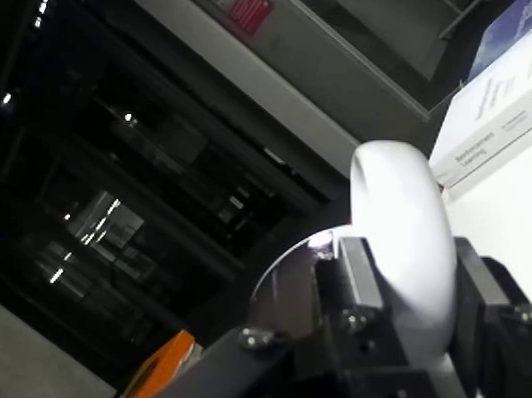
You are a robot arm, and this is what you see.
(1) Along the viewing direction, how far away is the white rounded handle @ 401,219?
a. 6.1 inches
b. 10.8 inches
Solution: a
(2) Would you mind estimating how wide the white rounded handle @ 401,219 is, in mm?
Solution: 18 millimetres
